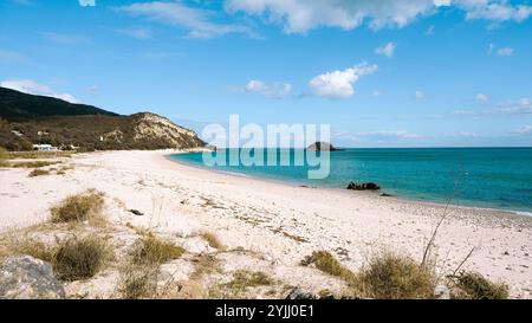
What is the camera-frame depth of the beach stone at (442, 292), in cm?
504.3
